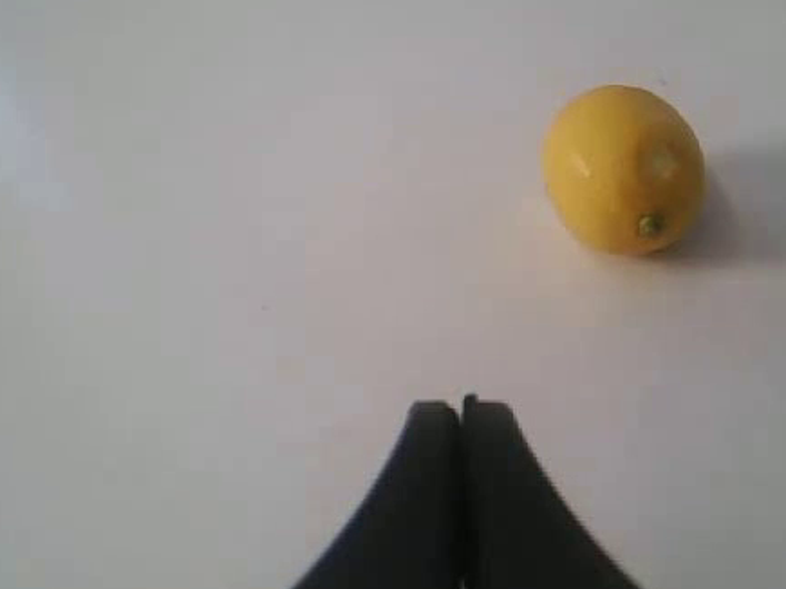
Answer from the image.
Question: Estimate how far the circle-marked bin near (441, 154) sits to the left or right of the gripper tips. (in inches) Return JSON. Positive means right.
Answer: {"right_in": null}

